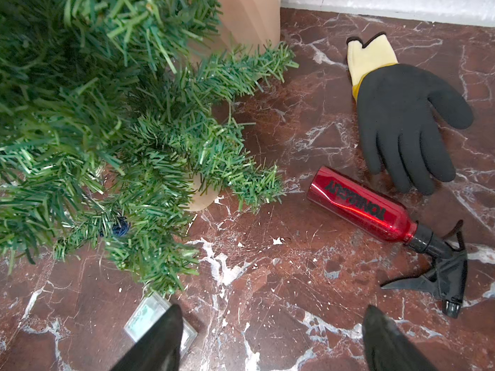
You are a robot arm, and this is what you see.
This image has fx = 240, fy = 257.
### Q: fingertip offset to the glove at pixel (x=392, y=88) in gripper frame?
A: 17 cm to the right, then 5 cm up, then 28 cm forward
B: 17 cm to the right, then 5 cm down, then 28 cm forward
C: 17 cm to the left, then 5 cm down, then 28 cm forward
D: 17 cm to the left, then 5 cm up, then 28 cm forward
A

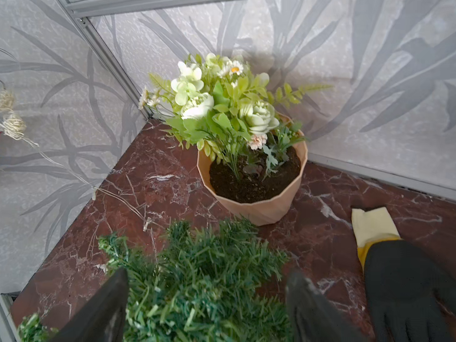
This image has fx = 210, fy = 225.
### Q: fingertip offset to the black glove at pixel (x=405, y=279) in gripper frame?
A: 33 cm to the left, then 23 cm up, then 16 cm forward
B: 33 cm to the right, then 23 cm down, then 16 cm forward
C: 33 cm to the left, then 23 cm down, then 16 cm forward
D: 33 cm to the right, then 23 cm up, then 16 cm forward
B

